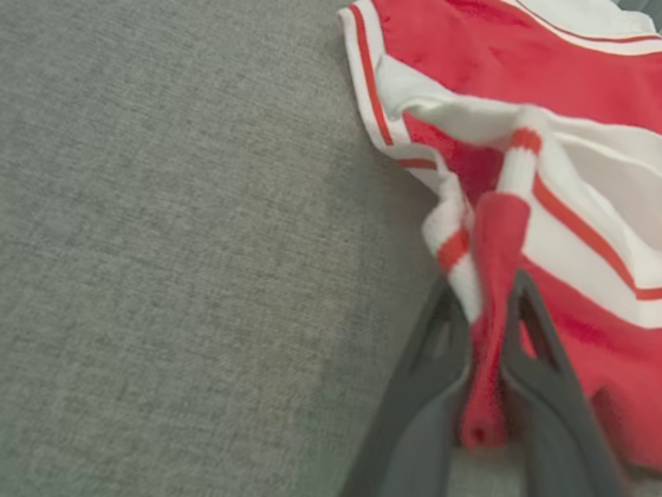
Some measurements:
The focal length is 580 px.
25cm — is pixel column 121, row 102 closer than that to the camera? Yes
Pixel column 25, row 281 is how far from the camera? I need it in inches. Roughly 5.2in
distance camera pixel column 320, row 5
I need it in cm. Roughly 21.9cm
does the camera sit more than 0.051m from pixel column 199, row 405 Yes
